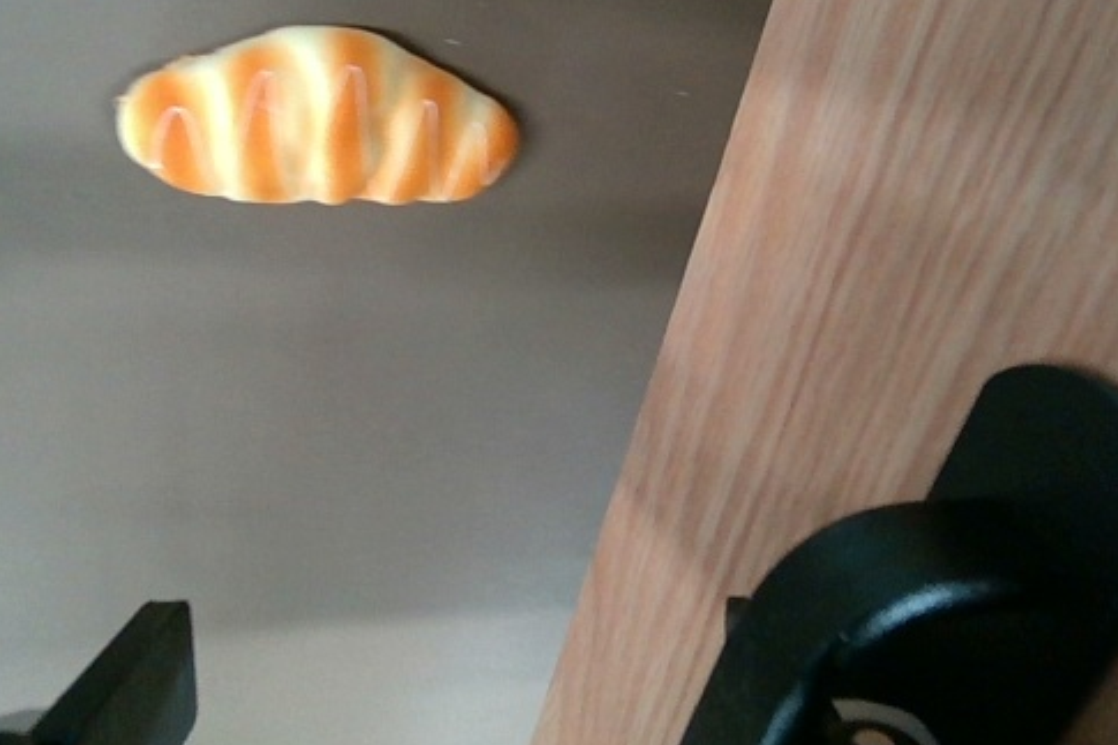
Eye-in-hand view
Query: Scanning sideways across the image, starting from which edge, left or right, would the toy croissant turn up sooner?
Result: left
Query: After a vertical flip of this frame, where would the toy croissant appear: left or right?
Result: left
